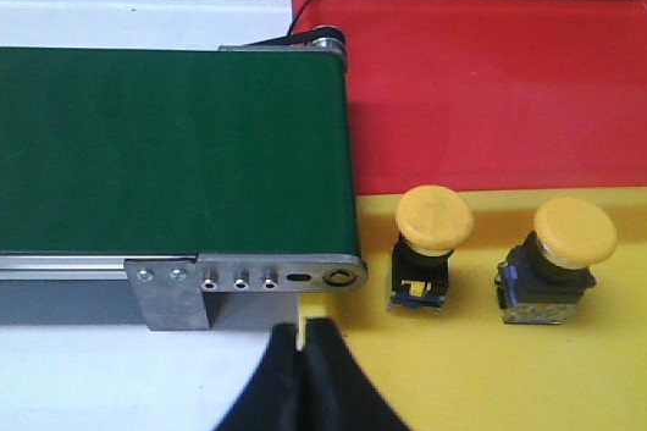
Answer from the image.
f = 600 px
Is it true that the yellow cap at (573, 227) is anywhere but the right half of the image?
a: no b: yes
a
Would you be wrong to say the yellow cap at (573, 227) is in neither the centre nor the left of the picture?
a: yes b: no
b
